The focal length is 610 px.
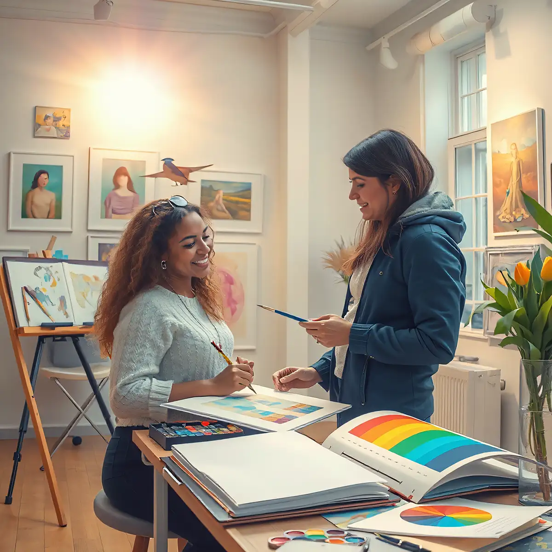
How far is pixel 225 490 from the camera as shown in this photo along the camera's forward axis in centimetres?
87

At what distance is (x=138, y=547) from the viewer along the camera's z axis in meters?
1.75

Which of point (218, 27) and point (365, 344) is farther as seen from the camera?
point (218, 27)

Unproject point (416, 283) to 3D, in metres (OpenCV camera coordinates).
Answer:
(0.35, 0.02, 1.51)

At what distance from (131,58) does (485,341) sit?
11.8 ft

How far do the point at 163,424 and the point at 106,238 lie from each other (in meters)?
3.91

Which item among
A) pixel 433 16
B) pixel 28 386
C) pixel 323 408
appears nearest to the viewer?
pixel 323 408

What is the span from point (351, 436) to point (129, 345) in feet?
2.54

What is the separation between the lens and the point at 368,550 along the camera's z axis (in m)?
0.74

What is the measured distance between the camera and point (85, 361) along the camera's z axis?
385 centimetres

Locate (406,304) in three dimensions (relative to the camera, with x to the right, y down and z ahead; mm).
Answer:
(341, 75, 1598)

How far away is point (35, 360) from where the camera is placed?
143 inches

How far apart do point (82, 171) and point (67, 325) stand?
172 centimetres

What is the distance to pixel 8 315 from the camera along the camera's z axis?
11.6 feet

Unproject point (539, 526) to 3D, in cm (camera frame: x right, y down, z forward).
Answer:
(36, 34, 83)

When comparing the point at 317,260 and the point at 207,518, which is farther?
the point at 317,260

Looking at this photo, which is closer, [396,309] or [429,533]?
[429,533]

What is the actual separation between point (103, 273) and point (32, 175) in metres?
1.19

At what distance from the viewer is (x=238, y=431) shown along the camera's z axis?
126 cm

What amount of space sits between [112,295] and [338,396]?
76cm

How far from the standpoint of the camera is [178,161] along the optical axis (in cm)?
521

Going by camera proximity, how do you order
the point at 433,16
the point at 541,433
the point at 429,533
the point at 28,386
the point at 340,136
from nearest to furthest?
the point at 429,533, the point at 541,433, the point at 28,386, the point at 433,16, the point at 340,136

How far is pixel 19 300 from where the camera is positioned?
364cm
